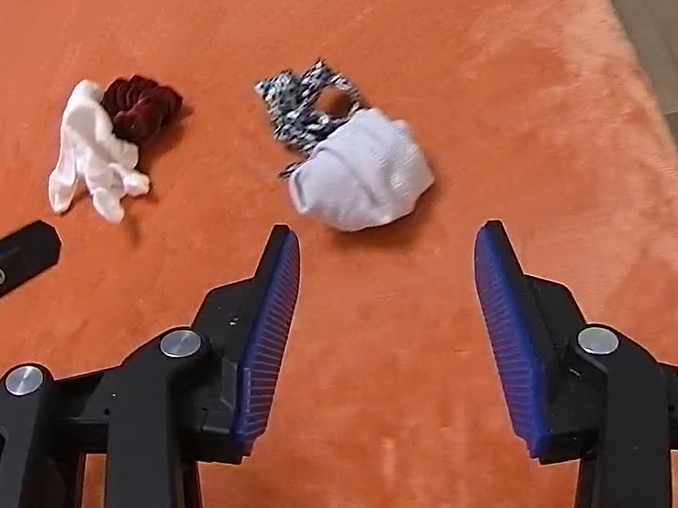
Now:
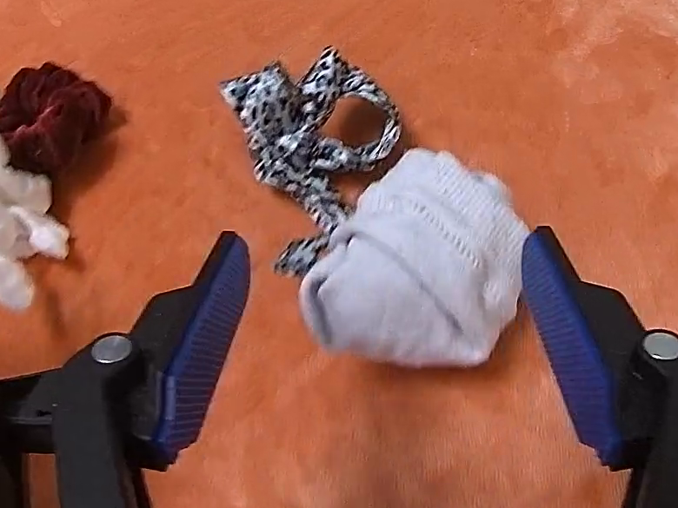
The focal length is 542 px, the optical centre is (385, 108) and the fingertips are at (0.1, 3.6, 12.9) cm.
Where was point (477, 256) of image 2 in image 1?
[384, 157]
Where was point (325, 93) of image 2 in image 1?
[315, 83]
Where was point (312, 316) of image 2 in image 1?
[296, 196]
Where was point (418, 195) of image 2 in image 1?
[354, 127]
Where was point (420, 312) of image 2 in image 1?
[351, 187]
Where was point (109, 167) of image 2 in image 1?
[179, 140]
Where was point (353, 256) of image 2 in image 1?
[317, 158]
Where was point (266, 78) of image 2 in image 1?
[281, 77]
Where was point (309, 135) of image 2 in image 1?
[306, 108]
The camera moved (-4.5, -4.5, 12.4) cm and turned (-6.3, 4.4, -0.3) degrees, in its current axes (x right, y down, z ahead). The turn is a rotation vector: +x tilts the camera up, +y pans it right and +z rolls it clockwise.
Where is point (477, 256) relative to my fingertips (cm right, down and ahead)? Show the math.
In image 1: (384, 157)
Lens distortion: small
Corrected for the turn = (384, 157) rotated by (6.3, -4.4, 0.3) degrees = (342, 97)
Shift in y = 97 - 256 = -159 px
Pixels from centre = 97 - 108 = -11 px
Depth = (focal length · move down - pixels from centre · move ahead) / shift = (542 · (-4.5) - (-11) · 12.4) / (-159) = (-2439 - (-136.4)) / (-159) = -2302.6 / (-159) = 14.5 cm
Right of the camera ≈ 2.6 cm
Down from the camera ≈ 4.1 cm
From the fingertips = (right, down, depth) - fingertips = (2.6, 4.1, 14.5) - (0.1, 3.6, 12.9) = (2.5, 0.5, 1.6) cm
If I closed now, would that point be between the fingertips? maybe
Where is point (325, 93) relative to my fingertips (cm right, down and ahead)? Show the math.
In image 1: (315, 83)
Lens distortion: small
Corrected for the turn = (315, 83) rotated by (6.3, -4.4, 0.3) degrees = (271, 21)
Shift in y = 21 - 93 = -72 px
Pixels from centre = 21 - 108 = -87 px
Depth = (focal length · move down - pixels from centre · move ahead) / shift = (542 · (-4.5) - (-87) · 12.4) / (-72) = (-2439 - (-1078.8)) / (-72) = -1360.2 / (-72) = 18.9 cm
Right of the camera = (x - centre x) · depth / focal length = (325 - 385) · 18.9 / 542 = -2.1 cm
Down from the camera = (y - centre y) · depth / focal length = (93 - 108) · 18.9 / 542 = -0.5 cm
From the fingertips = (right, down, depth) - fingertips = (-2.1, -0.5, 18.9) - (0.1, 3.6, 12.9) = (-2.2, -4.1, 6.0) cm
If I closed now, would that point be between the fingertips? no
